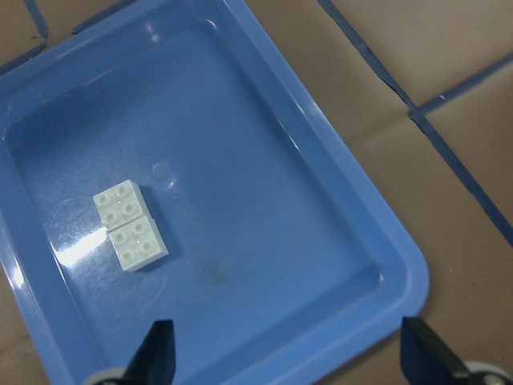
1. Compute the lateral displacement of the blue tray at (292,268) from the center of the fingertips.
right by 14 millimeters
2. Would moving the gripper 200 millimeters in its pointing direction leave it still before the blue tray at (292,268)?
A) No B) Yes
A
